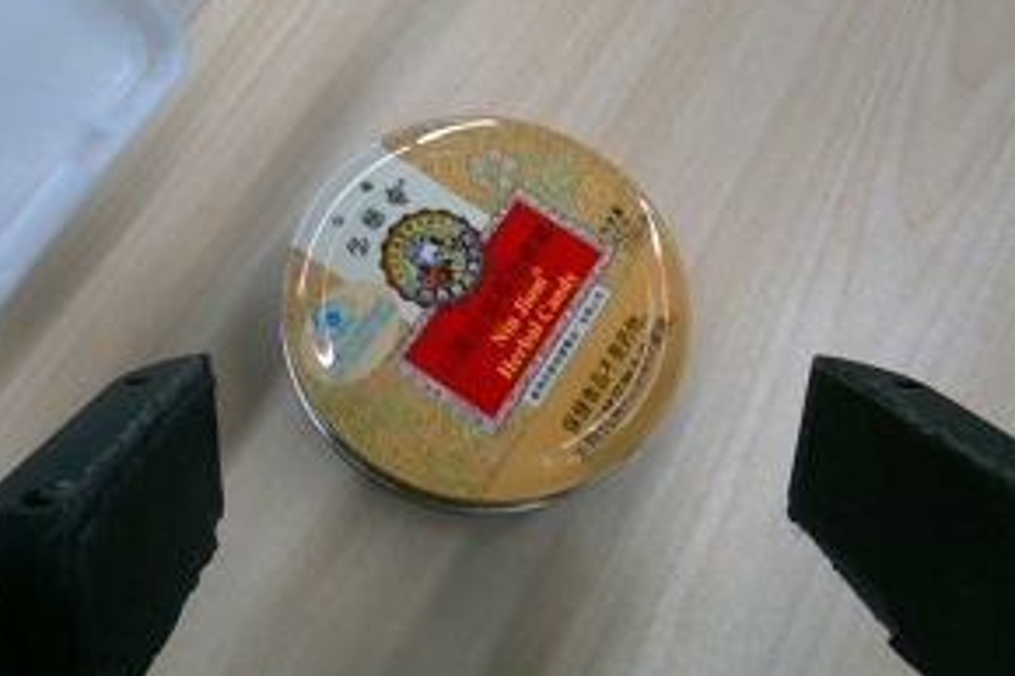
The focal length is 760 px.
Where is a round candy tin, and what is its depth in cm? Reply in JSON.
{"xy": [484, 309], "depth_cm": 12.9}
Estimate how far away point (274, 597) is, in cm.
13.6
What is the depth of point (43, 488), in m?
0.07
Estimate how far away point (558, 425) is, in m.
0.12
